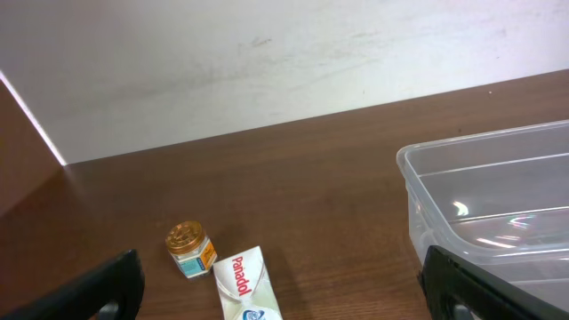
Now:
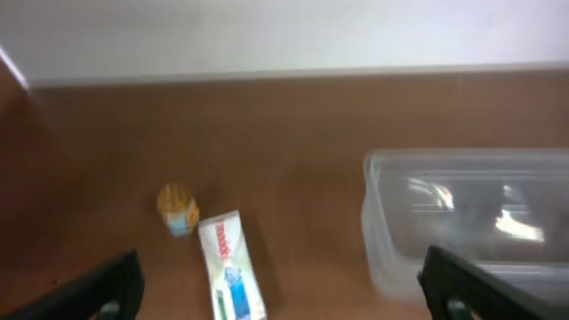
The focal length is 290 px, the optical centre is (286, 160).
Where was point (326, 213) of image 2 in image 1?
[364, 238]
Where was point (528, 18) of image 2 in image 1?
[543, 21]
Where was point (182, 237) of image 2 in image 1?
[197, 283]
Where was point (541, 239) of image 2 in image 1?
out of view
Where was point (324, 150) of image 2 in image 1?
[351, 176]
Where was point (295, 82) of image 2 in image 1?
[313, 123]
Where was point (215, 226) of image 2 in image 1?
[232, 259]
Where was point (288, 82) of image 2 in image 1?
[306, 124]
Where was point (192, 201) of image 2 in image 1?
[206, 236]
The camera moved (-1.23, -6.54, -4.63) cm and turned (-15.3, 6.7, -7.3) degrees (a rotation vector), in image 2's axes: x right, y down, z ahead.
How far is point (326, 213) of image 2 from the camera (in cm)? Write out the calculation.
Match in image 1: (364, 238)
Lens distortion: small
With the camera's turn undone = (364, 238) rotated by (15.3, -6.7, 7.3) degrees = (321, 165)
Parallax in y = 165 - 213 = -48 px
Pixels from centre = 165 - 160 = 5 px
Depth = (focal length × move down - pixels from centre × move ahead) / parallax = (290 × (-6.54) - 5 × (-4.63)) / (-48) = (-1896.6 - (-23.15)) / (-48) = -1873.45 / (-48) = 39.0 cm
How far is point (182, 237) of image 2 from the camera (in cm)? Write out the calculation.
Match in image 1: (197, 283)
Lens distortion: small
With the camera's turn undone = (197, 283) rotated by (15.3, -6.7, 7.3) degrees = (156, 189)
Parallax in y = 189 - 237 = -48 px
Pixels from centre = 189 - 160 = 29 px
Depth = (focal length × move down - pixels from centre × move ahead) / parallax = (290 × (-6.54) - 29 × (-4.63)) / (-48) = (-1896.6 - (-134.27)) / (-48) = -1762.33 / (-48) = 36.7 cm
